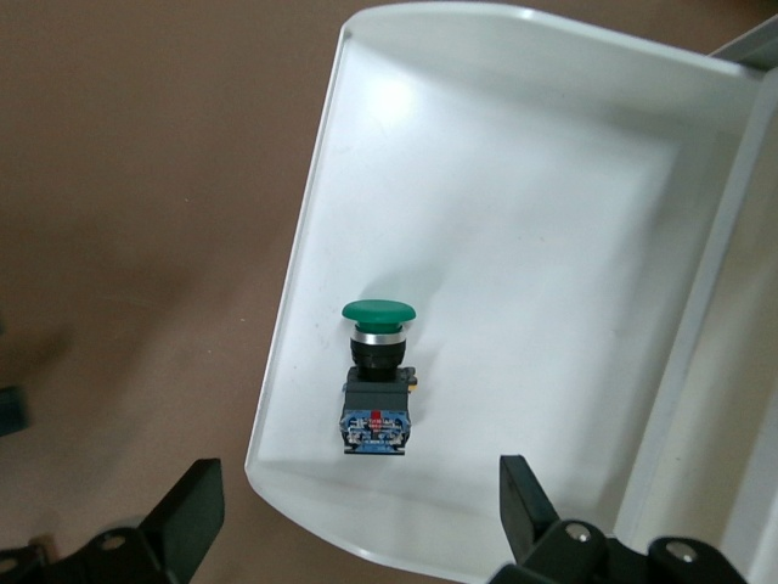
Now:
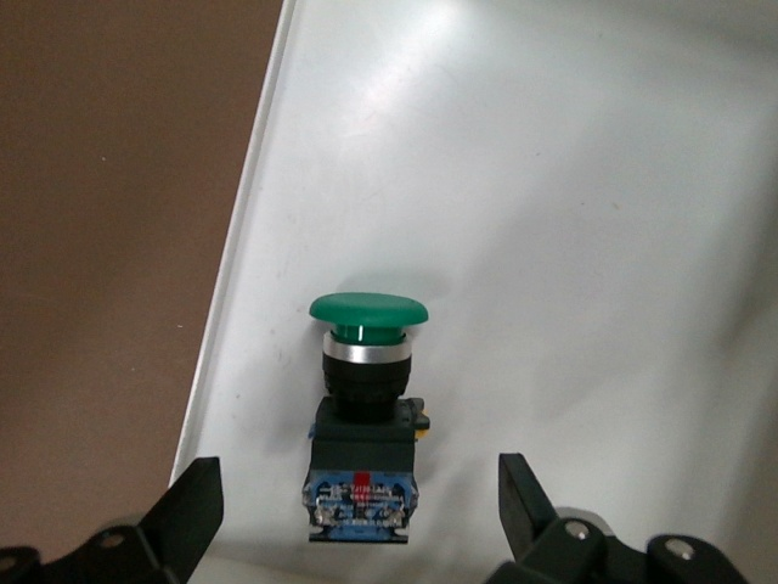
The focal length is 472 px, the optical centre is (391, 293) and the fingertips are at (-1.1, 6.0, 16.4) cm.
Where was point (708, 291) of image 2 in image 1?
[606, 293]
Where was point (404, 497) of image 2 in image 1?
[402, 426]
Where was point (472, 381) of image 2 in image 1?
[448, 351]
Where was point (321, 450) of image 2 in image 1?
[351, 398]
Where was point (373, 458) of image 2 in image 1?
[383, 402]
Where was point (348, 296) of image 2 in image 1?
[365, 302]
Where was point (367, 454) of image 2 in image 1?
[379, 400]
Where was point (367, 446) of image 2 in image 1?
[379, 395]
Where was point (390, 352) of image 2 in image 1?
[392, 337]
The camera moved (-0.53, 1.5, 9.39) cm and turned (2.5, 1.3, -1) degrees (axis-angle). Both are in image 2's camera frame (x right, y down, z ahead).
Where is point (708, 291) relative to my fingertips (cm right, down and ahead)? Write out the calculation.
Match in image 1: (606, 293)
Lens distortion: small
Corrected for the turn = (606, 293) rotated by (-2.5, -1.3, 1) degrees = (593, 317)
Parallax in x = 593 − 708 = -115 px
Pixels from centre = 593 − 391 = 202 px
Depth = (focal length × move right − pixels from centre × move ahead) / parallax = (472 × (-0.53) − 202 × 9.39) / (-115) = (-250.16 − 1896.78) / (-115) = -2146.94 / (-115) = 18.7 cm
Right of the camera = (x − centre x) × depth / focal length = (708 − 391) × 18.7 / 472 = 12.6 cm
Down from the camera = (y − centre y) × depth / focal length = (291 − 293) × 18.7 / 472 = -0.1 cm
Offset = (right, down, depth) − fingertips = (12.6, -0.1, 18.7) − (-1.1, 6.0, 16.4) = (13.7, -6.1, 2.3) cm
Would closing now pinch that exact spot? no
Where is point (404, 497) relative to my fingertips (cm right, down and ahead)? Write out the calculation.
Match in image 1: (402, 426)
Lens distortion: small
Corrected for the turn = (402, 426) rotated by (-2.5, -1.3, 1) degrees = (389, 449)
Parallax in y = 449 − 497 = -48 px
Pixels from centre = 449 − 293 = 156 px
Depth = (focal length × move down − pixels from centre × move ahead) / parallax = (472 × 1.5 − 156 × 9.39) / (-48) = (708 − 1464.84) / (-48) = -756.84 / (-48) = 15.8 cm
Right of the camera = (x − centre x) × depth / focal length = (404 − 391) × 15.8 / 472 = 0.4 cm
Down from the camera = (y − centre y) × depth / focal length = (497 − 293) × 15.8 / 472 = 6.8 cm
Offset = (right, down, depth) − fingertips = (0.4, 6.8, 15.8) − (-1.1, 6.0, 16.4) = (1.5, 0.8, -0.6) cm
Would closing now pinch that exact spot? yes
